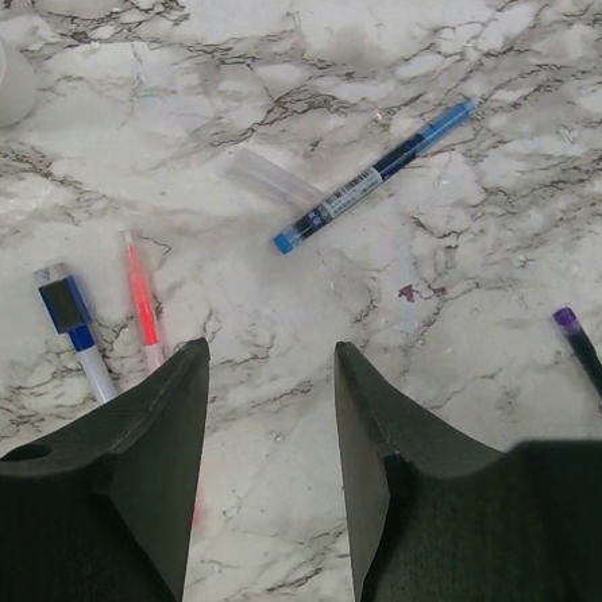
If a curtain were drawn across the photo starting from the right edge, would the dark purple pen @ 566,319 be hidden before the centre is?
Yes.
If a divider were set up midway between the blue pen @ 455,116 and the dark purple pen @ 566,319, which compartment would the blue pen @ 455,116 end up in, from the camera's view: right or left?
Left.
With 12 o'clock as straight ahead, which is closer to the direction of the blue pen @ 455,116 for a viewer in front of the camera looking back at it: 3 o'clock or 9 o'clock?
9 o'clock.
